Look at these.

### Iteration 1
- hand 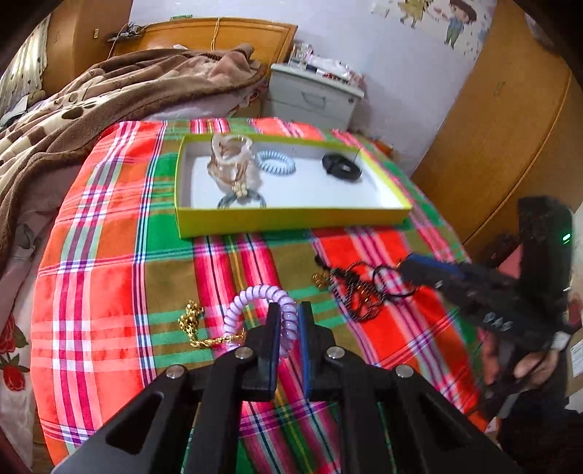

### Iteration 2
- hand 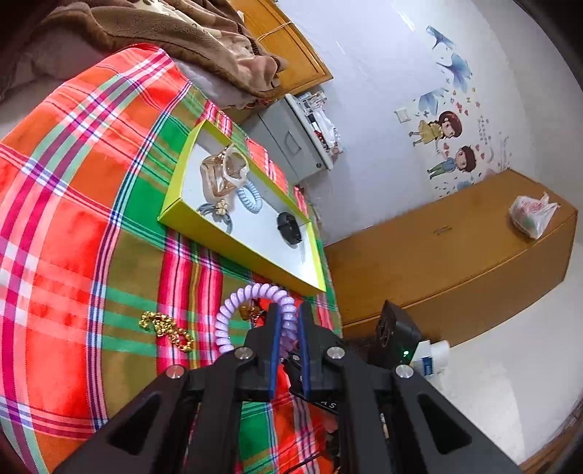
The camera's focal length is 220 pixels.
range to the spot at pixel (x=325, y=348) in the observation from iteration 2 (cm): 8.1
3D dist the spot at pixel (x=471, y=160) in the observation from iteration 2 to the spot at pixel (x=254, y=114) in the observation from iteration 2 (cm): 154.2
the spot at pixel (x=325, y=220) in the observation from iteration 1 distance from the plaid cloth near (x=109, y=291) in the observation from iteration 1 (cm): 21.0
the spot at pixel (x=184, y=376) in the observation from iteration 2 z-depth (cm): 6.1
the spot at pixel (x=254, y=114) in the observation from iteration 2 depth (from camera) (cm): 86.4
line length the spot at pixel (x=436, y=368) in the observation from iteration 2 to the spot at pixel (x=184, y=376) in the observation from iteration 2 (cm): 129.0
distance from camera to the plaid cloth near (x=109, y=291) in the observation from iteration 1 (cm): 13.1
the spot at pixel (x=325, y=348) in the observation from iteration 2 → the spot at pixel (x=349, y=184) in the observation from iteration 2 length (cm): 151.8
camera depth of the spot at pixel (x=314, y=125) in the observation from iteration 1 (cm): 87.4
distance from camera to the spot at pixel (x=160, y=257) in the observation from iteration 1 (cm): 16.5
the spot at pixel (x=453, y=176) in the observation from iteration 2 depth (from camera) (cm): 125.6
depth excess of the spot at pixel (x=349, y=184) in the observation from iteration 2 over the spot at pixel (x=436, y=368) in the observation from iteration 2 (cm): 58.5
